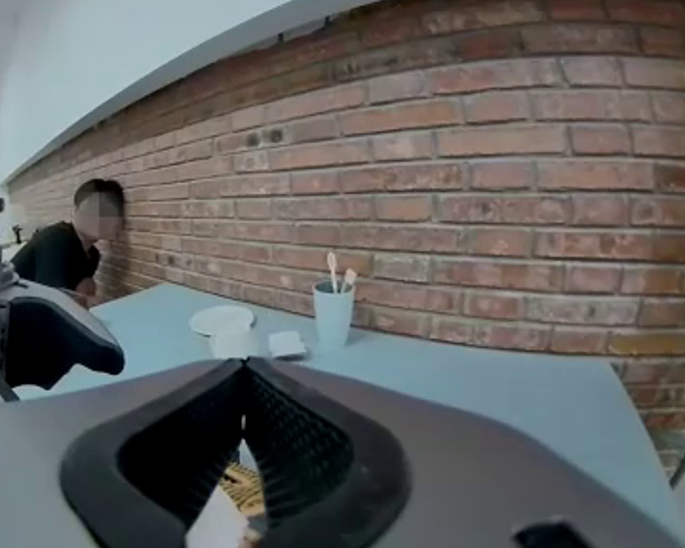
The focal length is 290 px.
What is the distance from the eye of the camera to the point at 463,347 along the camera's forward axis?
0.602 metres

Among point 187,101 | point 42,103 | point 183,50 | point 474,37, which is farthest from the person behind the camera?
point 42,103

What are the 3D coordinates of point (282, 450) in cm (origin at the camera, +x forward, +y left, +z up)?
(8.8, 1.6, -5.8)

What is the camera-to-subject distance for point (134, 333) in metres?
0.564

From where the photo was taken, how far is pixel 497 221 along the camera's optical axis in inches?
20.55

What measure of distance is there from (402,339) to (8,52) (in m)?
4.225

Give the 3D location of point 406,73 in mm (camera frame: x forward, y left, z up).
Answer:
(489, -145, 373)

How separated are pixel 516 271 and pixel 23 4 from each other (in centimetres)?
382.9

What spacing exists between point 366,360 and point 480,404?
210mm

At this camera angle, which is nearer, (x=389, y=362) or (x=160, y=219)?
(x=389, y=362)

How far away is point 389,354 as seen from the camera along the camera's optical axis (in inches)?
22.87

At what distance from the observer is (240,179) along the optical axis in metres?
0.683

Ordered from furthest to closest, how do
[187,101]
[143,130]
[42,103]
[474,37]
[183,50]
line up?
[42,103] → [143,130] → [187,101] → [183,50] → [474,37]

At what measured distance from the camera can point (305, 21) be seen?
458 mm

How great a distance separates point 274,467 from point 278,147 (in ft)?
2.144

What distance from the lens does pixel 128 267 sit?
1.005m

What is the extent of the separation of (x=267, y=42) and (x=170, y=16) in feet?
0.934

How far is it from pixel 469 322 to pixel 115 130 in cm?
136.4

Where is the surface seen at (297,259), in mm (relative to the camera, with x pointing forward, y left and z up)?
(689, 105, 33)

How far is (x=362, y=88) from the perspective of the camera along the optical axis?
0.522m

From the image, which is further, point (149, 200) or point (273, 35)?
point (149, 200)

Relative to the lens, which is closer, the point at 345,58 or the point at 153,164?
the point at 345,58

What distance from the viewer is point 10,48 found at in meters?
1.025
